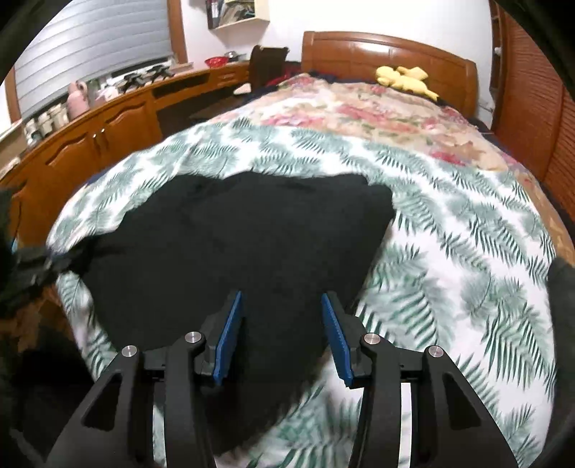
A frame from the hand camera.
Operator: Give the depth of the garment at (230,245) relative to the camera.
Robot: It's about 16.4 centimeters away.
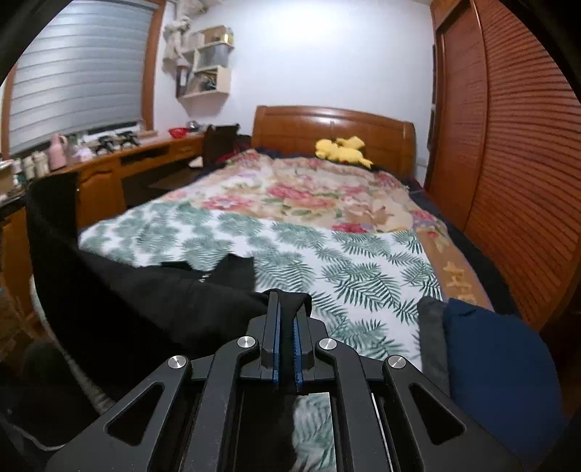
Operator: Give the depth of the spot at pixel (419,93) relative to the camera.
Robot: It's about 140.9 centimeters away.
